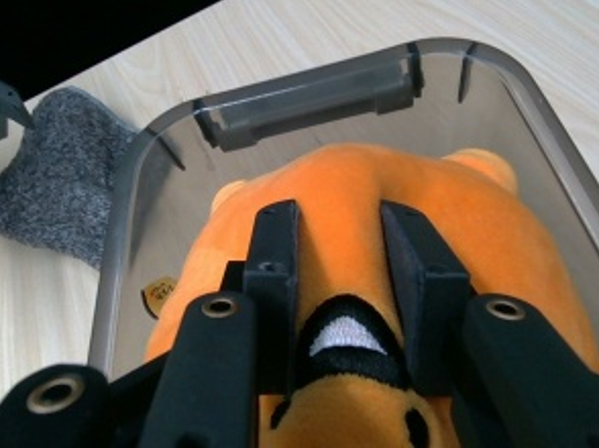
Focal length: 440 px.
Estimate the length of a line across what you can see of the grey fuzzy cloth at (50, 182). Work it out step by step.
Actual span ≈ 12.8 cm
Endpoints: (30, 245), (81, 93)
Span in pixels = √((81 - 30)² + (245 - 93)²) = 160 px
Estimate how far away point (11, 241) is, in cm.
35.6
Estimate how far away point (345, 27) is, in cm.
39.3
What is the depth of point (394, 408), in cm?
7.0
